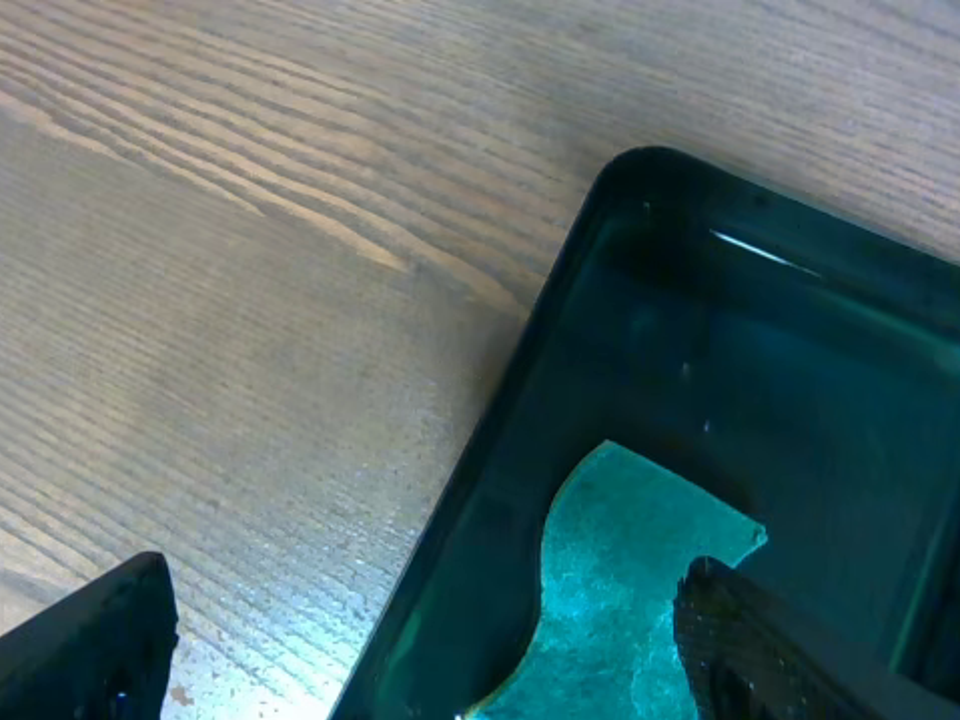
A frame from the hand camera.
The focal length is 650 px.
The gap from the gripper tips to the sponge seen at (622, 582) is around sixteen centimetres.
